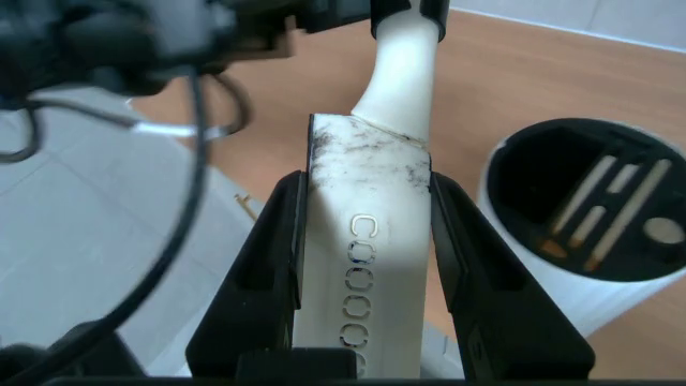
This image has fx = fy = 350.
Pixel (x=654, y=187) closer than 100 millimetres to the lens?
No

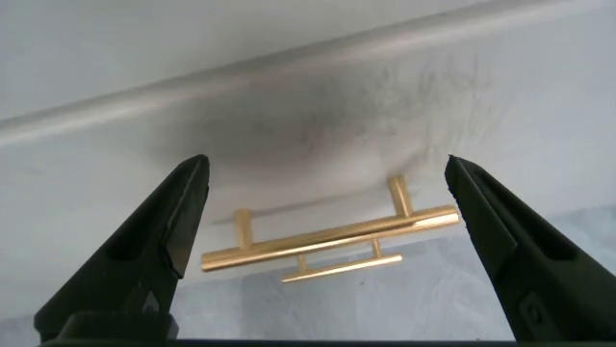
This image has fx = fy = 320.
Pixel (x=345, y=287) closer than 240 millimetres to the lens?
No

